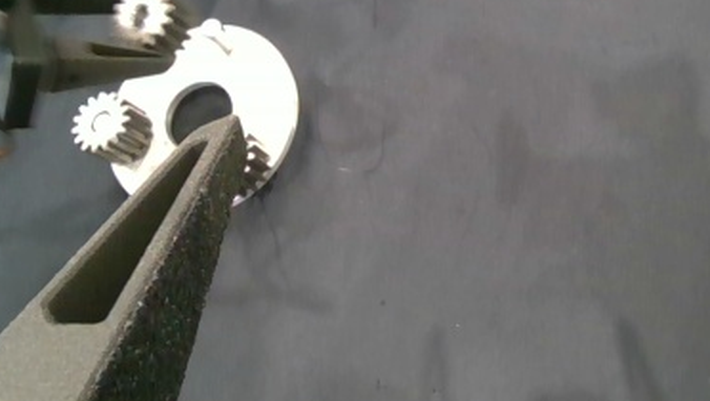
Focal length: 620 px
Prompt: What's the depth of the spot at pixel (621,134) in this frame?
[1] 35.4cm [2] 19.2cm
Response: 1

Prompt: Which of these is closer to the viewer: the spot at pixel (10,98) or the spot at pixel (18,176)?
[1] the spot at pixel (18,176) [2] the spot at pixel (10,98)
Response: 2

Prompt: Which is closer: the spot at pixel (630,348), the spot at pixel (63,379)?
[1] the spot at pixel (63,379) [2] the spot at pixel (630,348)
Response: 1

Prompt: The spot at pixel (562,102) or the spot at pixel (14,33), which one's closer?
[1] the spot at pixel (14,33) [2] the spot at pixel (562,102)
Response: 1

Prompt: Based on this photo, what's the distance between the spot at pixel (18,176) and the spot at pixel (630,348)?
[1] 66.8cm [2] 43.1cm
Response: 2

